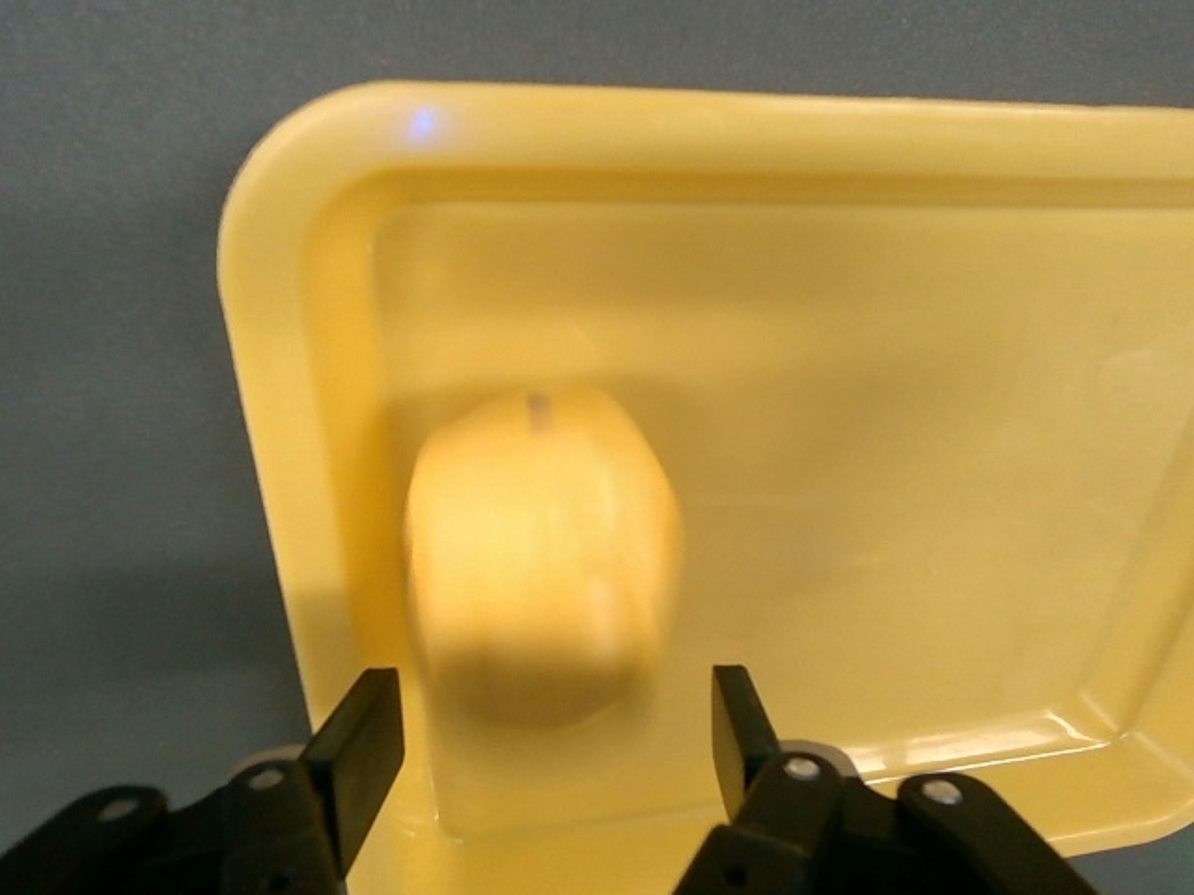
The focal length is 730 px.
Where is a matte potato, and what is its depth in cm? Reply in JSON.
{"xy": [541, 549], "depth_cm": 15.5}
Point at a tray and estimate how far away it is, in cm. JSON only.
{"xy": [896, 243], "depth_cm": 18.0}
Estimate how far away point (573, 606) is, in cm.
15.8
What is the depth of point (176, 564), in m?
0.189
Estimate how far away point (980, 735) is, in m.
0.272
